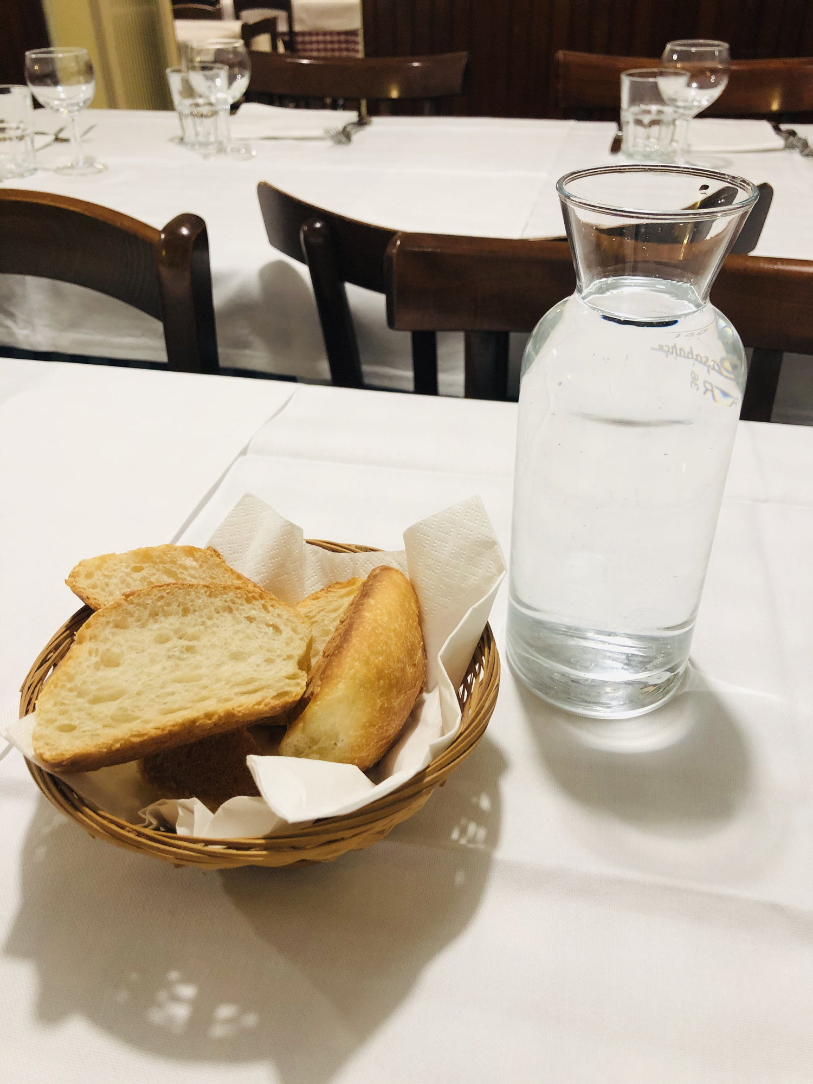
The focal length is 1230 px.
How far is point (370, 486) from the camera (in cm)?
79.4
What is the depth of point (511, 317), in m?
0.944
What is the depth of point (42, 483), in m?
0.792
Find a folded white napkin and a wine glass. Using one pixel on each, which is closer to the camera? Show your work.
Folded white napkin: pixel (285, 121), depth ≈ 176.6 cm
Wine glass: pixel (65, 95), depth ≈ 153.1 cm
Comparison: 153.1 < 176.6
Answer: wine glass
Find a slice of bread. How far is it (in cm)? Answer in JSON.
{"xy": [169, 672], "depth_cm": 52.4}
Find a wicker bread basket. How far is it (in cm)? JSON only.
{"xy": [299, 838], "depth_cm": 46.0}
